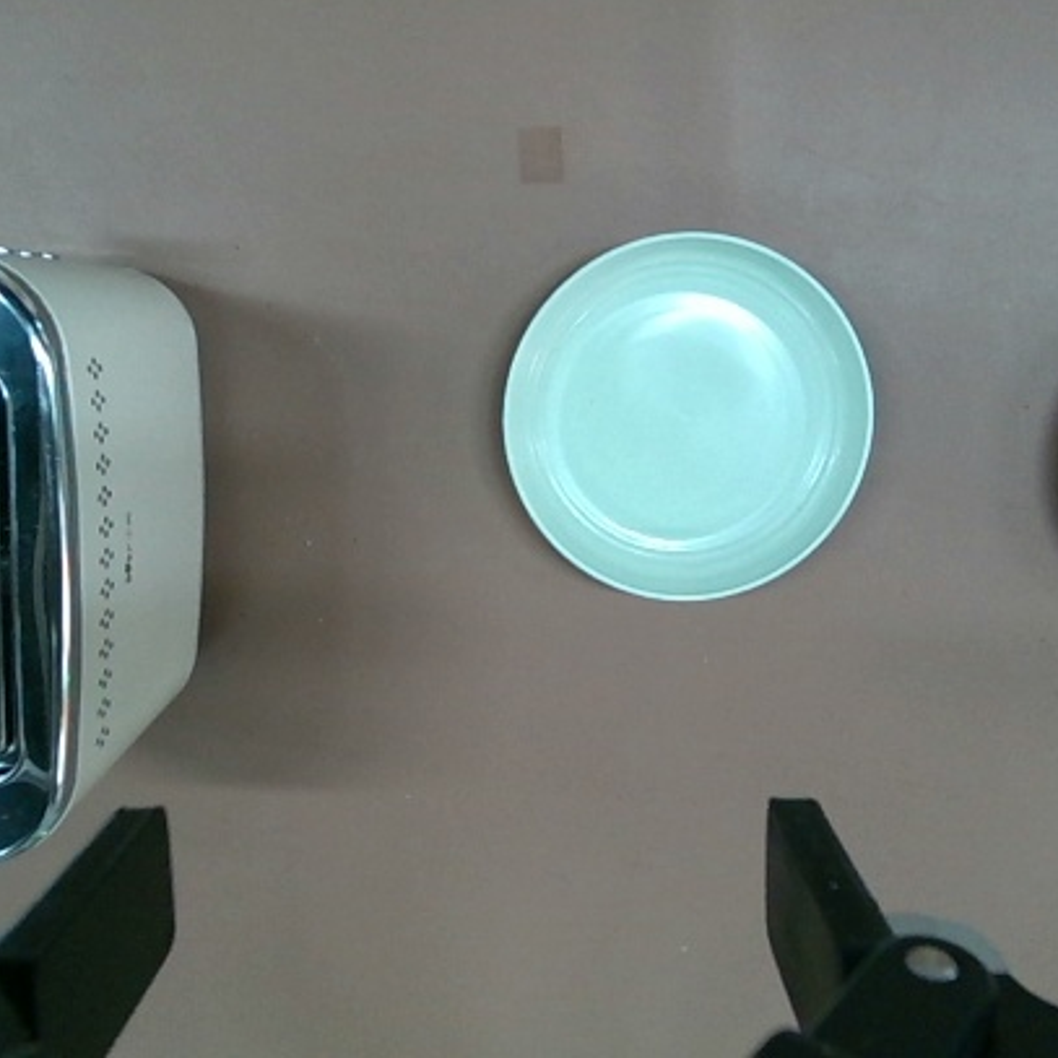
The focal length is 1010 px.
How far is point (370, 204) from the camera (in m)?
0.55
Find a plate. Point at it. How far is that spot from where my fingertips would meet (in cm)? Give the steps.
Where the fingertips would meet: pixel (475, 826), depth ~ 16.4 cm
Plate: pixel (690, 380), depth ~ 55.4 cm
Forward = object depth - fingertip depth = 55.4 - 16.4 = 39.0 cm
Right of the fingertips ~ 9.3 cm
Down from the fingertips ~ -9.8 cm
Distance = sqrt(forward**2 + right**2 + down**2) = sqrt(39.0**2 + 9.3**2 + (-9.8)**2) = 41.3 cm
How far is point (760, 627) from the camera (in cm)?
58.1
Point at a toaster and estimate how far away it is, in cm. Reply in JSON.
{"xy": [6, 393], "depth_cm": 37.6}
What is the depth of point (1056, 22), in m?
0.54
